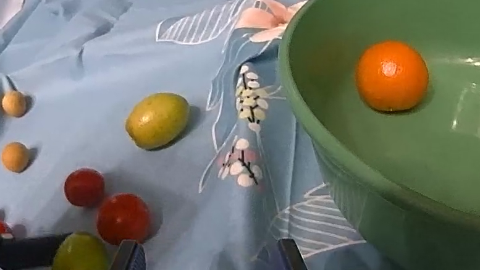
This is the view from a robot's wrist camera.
(1) Were the photo reflected across its vertical midline, where would the red tomato at <122, 219> end up, right or left?
Solution: right
(2) If each half of the frame held a separate inventory, which half's inventory, right or left, would be missing the red tomato at <122, 219>?
Solution: right
(3) Sweeping your gaze up the frame from its lower edge, which would you notice first, the red tomato at <122, 219> or the yellow-green fruit at <159, 119>?
Solution: the red tomato
